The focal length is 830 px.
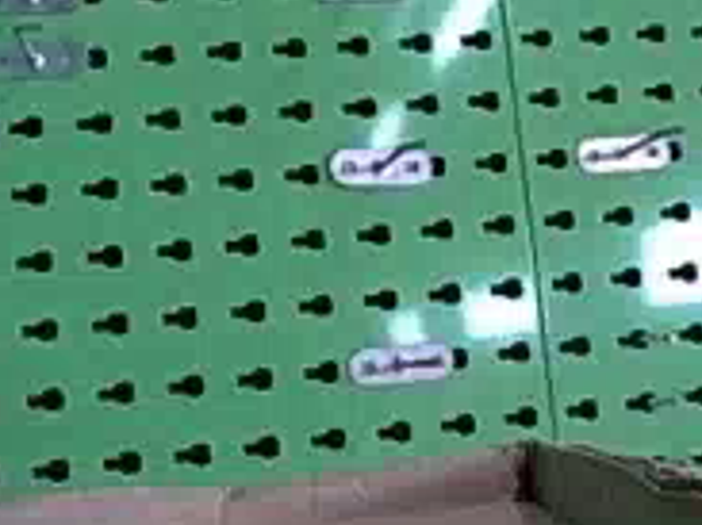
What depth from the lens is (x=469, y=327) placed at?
2.198ft

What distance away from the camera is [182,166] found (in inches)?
25.62

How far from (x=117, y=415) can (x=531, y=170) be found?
1.270 feet

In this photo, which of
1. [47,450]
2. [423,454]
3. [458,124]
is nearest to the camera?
[47,450]

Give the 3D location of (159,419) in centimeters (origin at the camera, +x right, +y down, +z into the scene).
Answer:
(-14.6, 12.0, 62.1)

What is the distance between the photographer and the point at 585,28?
28.50 inches

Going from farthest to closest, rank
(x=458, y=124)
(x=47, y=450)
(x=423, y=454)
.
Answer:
(x=458, y=124) > (x=423, y=454) > (x=47, y=450)

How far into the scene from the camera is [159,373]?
0.63 m

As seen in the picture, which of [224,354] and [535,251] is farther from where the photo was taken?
[535,251]

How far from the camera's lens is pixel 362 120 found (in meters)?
0.68

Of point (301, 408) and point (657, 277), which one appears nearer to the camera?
point (301, 408)

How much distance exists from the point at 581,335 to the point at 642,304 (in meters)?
0.06

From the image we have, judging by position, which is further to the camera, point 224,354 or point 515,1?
point 515,1

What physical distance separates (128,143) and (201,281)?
12.2 centimetres

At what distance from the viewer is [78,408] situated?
613mm

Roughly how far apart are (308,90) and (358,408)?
258mm

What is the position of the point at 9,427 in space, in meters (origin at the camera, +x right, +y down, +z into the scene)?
(-0.254, 0.123, 0.603)

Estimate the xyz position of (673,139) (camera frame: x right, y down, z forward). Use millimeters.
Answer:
(277, -105, 723)

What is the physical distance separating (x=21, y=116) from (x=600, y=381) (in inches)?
19.92

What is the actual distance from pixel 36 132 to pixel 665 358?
1.789 feet

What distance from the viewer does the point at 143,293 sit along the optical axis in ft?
2.07

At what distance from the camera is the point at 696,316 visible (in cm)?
70.4

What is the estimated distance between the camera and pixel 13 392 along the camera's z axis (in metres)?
0.61
